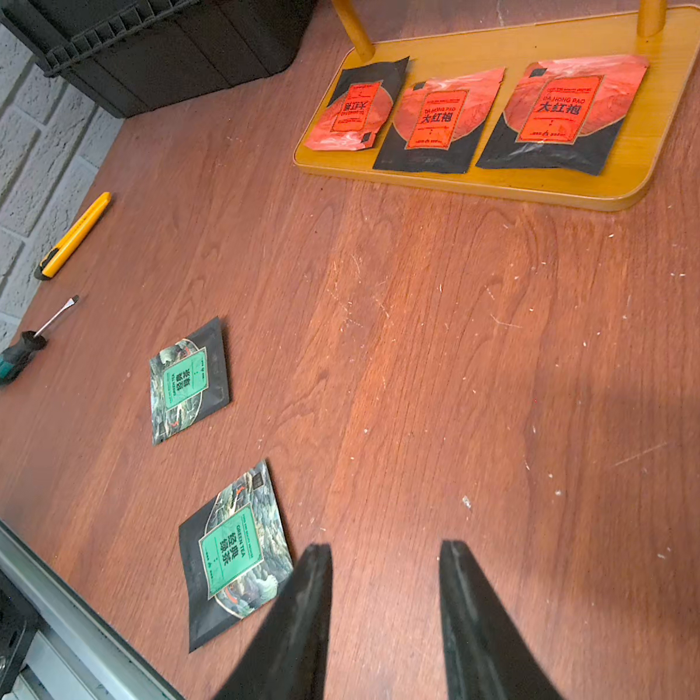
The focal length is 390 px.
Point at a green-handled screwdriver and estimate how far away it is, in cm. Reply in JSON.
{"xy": [4, 368], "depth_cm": 49.0}
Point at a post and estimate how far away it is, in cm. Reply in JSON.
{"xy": [361, 39], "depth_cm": 36.1}
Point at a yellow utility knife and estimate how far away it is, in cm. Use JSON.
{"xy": [51, 266], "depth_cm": 55.0}
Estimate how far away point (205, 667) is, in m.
0.249
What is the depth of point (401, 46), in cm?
36.1
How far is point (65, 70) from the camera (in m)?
0.569
